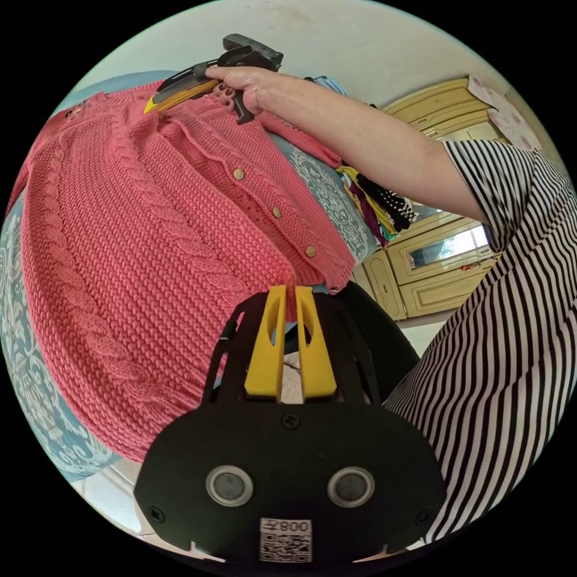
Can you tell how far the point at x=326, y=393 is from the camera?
Approx. 62 mm.

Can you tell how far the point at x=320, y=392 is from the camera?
Approx. 62 mm.

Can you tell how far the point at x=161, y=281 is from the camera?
Approx. 125 mm.

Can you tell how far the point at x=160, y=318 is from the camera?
Approx. 120 mm.

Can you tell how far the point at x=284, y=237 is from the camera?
Approx. 258 mm.

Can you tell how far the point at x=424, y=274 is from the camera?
Approx. 1132 mm.

